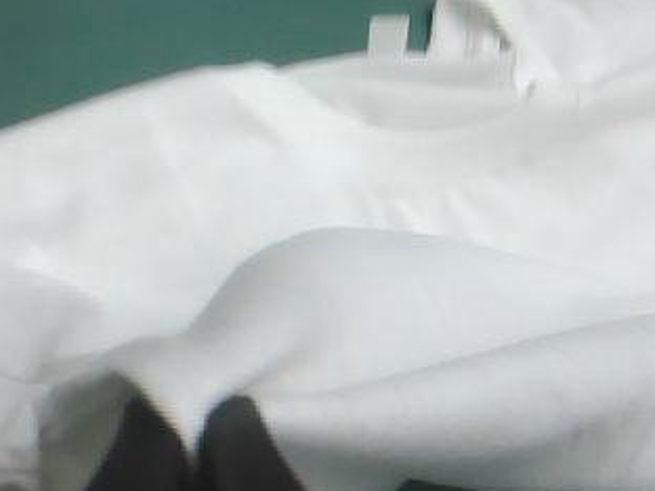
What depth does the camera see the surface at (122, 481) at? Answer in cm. 9.4 centimeters
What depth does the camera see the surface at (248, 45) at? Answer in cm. 39.9 centimeters
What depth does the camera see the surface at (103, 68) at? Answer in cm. 36.9 centimeters
